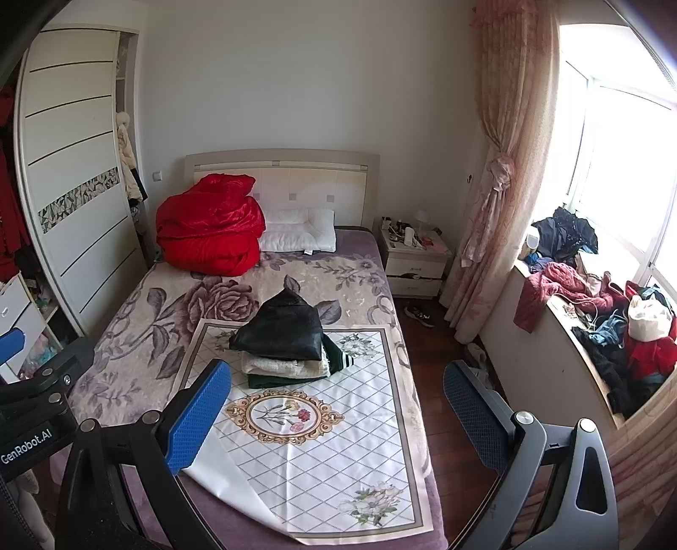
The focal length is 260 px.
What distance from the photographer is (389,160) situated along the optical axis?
1.863 meters

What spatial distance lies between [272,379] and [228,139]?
1.764 m

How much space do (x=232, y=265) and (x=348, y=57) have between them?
5.491 ft

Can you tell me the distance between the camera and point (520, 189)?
110.3cm

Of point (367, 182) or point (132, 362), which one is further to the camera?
point (367, 182)

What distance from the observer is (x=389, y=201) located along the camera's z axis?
2.074 metres

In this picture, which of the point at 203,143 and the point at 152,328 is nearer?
the point at 152,328

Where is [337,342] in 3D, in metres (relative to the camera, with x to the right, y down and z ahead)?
(-0.018, 0.267, 1.159)

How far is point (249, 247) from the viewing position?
159.9 cm

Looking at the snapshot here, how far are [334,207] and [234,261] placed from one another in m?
0.898

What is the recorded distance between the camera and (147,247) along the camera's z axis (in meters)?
2.126

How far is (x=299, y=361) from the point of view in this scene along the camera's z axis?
1002mm

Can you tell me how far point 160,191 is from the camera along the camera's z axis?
187.7 centimetres

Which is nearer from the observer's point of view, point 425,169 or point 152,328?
point 152,328

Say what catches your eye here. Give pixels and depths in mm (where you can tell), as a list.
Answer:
- black jacket (281, 328)
- cream garment (283, 366): 983 mm
- red quilt (211, 226): 1430 mm
- white patterned mat (321, 456): 735 mm
- nightstand (417, 253): 1918 mm

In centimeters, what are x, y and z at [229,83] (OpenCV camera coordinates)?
(-83.3, -149.8, 141.8)

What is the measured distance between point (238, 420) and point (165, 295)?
933mm

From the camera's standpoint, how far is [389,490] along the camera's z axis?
64.2 centimetres
